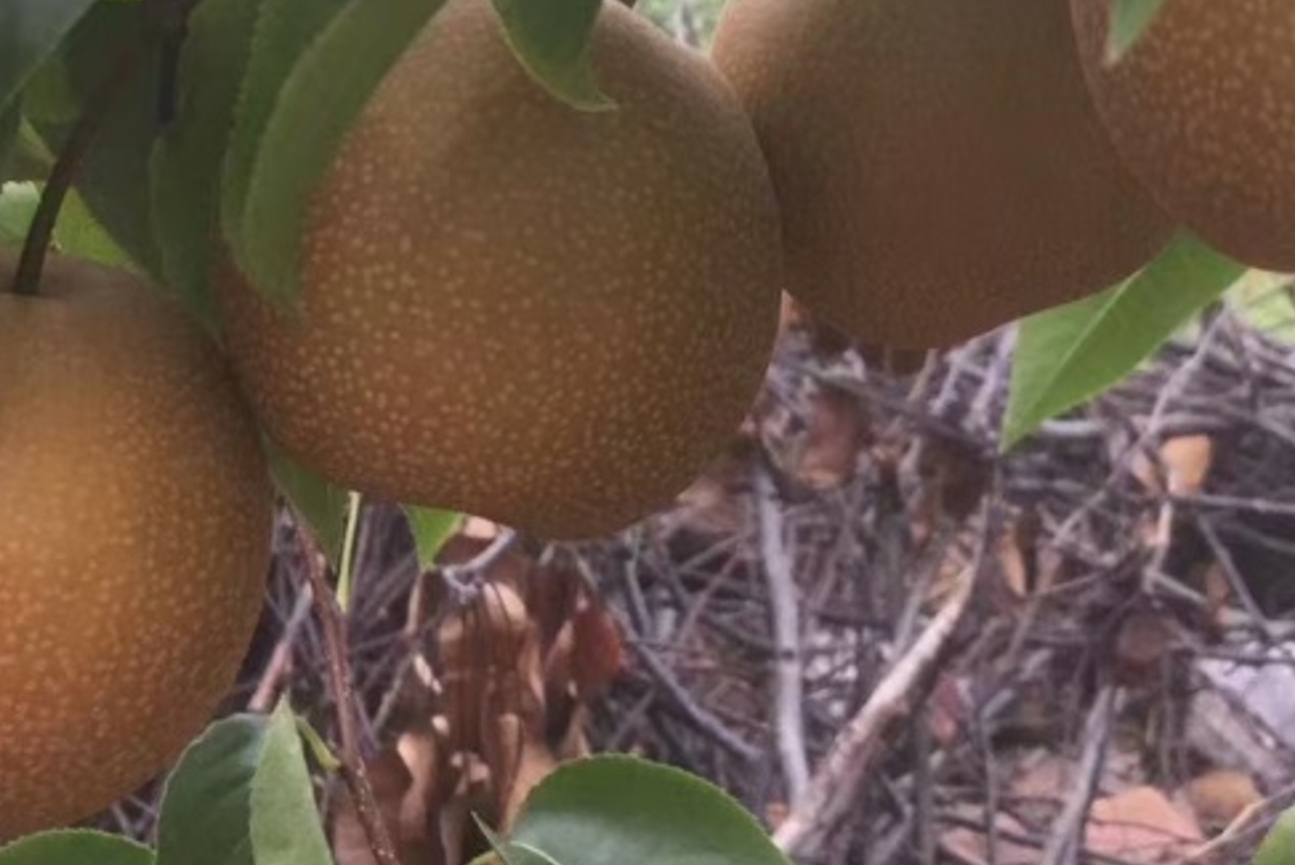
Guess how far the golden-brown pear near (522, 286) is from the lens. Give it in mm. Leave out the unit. 459
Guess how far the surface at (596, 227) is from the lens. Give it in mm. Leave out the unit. 462
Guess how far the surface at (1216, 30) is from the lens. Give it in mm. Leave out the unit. 379
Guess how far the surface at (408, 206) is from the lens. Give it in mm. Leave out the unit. 457
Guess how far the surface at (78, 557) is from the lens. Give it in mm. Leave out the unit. 462
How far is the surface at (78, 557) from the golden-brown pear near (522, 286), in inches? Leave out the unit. 3.1
